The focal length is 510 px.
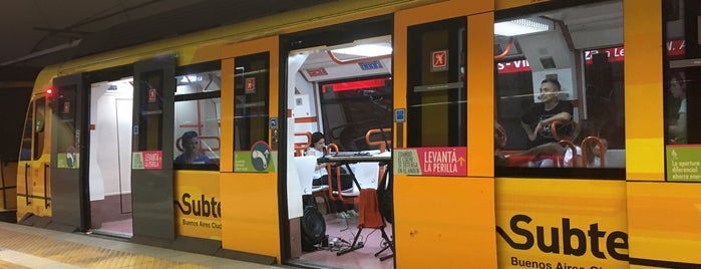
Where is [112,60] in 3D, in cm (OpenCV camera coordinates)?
(-290, -90, 619)

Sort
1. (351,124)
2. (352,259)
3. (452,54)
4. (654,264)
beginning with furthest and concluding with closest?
1. (351,124)
2. (352,259)
3. (452,54)
4. (654,264)

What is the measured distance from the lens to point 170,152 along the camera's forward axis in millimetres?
5301

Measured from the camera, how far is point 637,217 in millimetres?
2684

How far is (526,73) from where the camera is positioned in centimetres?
399

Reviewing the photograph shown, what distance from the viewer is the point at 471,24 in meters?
3.31

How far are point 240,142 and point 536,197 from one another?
276cm

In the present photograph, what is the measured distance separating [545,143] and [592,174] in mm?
479

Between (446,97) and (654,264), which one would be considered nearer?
(654,264)

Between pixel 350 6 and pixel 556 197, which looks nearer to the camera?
pixel 556 197

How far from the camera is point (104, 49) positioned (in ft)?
20.4

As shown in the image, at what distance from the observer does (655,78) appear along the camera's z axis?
2662mm

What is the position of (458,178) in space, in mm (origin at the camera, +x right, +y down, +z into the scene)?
(709, 285, 3318)

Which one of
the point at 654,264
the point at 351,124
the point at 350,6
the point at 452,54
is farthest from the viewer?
the point at 351,124

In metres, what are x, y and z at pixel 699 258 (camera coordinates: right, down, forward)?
(1.75, 0.62, 2.54)

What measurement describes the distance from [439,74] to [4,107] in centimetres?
865

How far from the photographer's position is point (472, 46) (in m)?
3.31

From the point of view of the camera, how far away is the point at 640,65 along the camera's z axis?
8.88 feet

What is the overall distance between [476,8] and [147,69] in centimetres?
379

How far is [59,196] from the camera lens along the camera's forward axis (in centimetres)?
679

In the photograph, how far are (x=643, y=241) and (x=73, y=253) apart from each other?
5216 millimetres

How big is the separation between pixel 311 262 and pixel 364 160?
1190 millimetres

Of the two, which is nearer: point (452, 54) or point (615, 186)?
point (615, 186)
